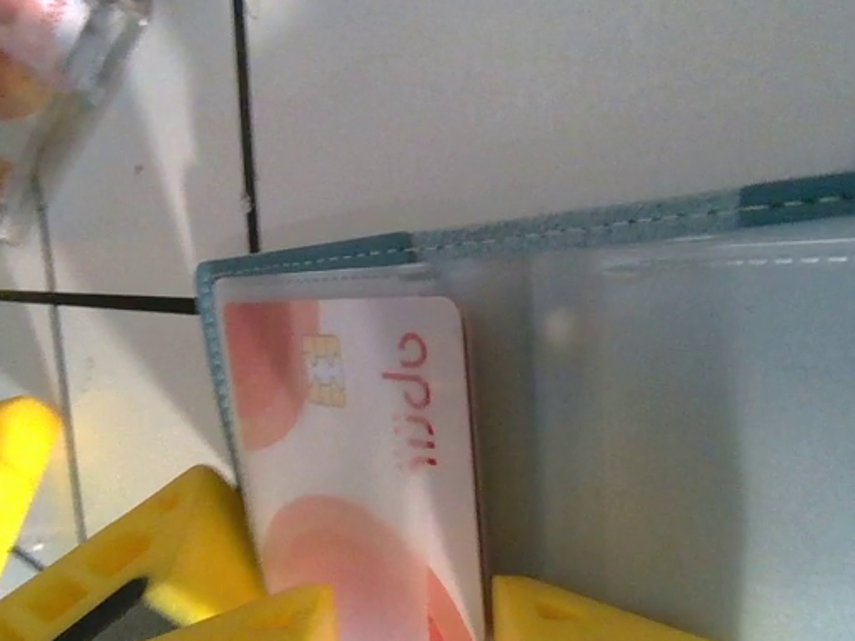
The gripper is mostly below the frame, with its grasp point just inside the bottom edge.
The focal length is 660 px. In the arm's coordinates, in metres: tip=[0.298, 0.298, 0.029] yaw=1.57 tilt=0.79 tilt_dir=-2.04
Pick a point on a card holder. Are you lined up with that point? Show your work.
Card holder: pixel (732, 466)
Spot straight below the gripper: (427, 604)
Gap right in the image ≈ 0.038 m
Gap up in the image ≈ 0.026 m
Image right, in the arm's axes = (cos(yaw), sin(yaw)) = (cos(1.57), sin(1.57)) = (0.001, 1.000)
Image up, in the arm's axes = (-sin(yaw), cos(yaw)) = (-1.000, 0.001)
Move = gap right · image right + gap up · image up = 0.038 · (0.001, 1.000) + 0.026 · (-1.000, 0.001) = (-0.026, 0.038) m
New position = tip + move = (0.298, 0.298) + (-0.026, 0.038) = (0.272, 0.336) m
Distance to move = √((-0.026)² + 0.038²) = 0.046 m
Lined up (within 0.02 m)? 0.046 ≥ 0.02, so no
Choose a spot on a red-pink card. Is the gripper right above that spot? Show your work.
Red-pink card: pixel (362, 466)
Spot straight below the gripper: (427, 604)
Gap right in the image ≈ -0.012 m
Gap up in the image ≈ 0.019 m
Image right, in the arm's axes = (cos(yaw), sin(yaw)) = (cos(1.57), sin(1.57)) = (0.001, 1.000)
Image up, in the arm's axes = (-sin(yaw), cos(yaw)) = (-1.000, 0.001)
Move = gap right · image right + gap up · image up = -0.012 · (0.001, 1.000) + 0.019 · (-1.000, 0.001) = (-0.019, -0.012) m
New position = tip + move = (0.298, 0.298) + (-0.019, -0.012) = (0.279, 0.286) m
Distance to move = √((-0.019)² + (-0.012)²) = 0.022 m
Lined up (within 0.02 m)? 0.022 ≥ 0.02, so no
